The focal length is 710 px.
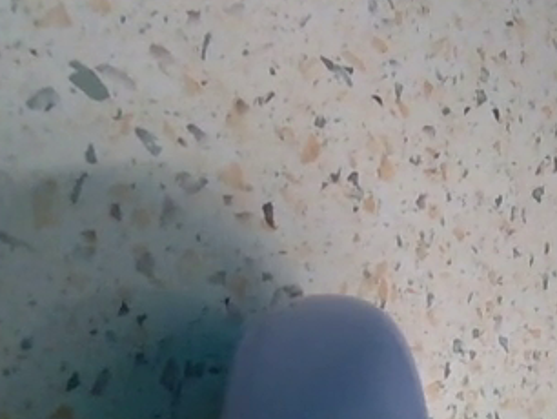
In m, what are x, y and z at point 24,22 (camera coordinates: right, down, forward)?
(-0.027, -0.020, 0.080)

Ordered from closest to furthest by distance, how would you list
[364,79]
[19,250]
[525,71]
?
1. [19,250]
2. [364,79]
3. [525,71]

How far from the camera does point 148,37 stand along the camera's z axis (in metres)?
0.090

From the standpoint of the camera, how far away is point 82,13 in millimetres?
85

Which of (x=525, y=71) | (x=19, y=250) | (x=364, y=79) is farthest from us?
(x=525, y=71)

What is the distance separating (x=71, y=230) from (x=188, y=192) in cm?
1.6

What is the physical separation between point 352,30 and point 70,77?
4.7 cm

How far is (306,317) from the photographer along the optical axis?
0.069 metres

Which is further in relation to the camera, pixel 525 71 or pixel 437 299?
pixel 525 71

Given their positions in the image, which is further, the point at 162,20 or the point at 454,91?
the point at 454,91

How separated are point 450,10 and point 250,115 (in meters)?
0.051

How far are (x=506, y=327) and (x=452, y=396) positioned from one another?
21 mm

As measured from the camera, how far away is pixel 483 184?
0.433 ft

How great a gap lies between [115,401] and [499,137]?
89mm

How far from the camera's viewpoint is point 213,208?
3.69 inches

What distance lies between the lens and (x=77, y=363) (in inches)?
3.18

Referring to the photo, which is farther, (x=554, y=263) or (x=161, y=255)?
(x=554, y=263)

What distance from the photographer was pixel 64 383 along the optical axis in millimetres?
80

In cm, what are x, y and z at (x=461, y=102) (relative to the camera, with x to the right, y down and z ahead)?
(3.3, -1.9, 12.9)

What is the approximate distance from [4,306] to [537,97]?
113 mm

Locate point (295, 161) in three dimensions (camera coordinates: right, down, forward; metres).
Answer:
(0.003, -0.007, 0.103)

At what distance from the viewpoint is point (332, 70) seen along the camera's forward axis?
0.357 ft

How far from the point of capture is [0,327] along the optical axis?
76 mm
